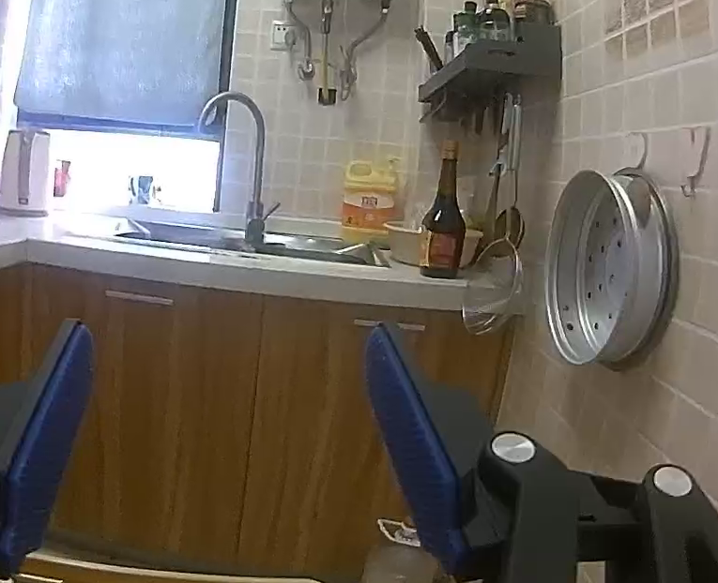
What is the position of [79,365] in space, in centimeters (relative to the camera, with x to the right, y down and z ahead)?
(-5.3, 1.6, 10.2)

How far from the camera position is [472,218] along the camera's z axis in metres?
1.237

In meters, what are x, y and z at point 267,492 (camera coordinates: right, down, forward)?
(-0.182, 0.448, 1.216)

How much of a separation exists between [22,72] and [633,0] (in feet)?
5.514

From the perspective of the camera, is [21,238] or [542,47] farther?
[21,238]

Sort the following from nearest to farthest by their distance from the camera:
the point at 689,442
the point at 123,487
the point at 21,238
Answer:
the point at 689,442 → the point at 21,238 → the point at 123,487

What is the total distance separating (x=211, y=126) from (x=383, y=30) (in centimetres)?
57.9

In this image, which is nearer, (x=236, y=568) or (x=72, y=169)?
(x=236, y=568)

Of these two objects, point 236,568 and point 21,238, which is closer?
point 21,238

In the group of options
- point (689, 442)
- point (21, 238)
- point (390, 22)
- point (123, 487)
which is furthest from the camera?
point (390, 22)

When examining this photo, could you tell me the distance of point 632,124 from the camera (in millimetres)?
734

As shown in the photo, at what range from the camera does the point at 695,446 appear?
55.0 cm

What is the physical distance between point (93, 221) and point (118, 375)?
523 mm

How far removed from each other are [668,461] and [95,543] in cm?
125.0

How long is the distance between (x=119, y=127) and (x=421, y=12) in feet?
3.124

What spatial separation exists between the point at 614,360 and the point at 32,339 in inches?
43.54

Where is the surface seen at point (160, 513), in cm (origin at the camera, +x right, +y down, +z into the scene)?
(-42.7, 52.9, 121.7)

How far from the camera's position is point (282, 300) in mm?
1121

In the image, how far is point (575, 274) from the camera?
870 mm

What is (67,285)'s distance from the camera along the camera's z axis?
108.6 cm

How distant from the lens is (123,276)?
1.091 meters

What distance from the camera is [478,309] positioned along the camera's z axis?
1.095m

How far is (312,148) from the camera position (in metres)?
1.625
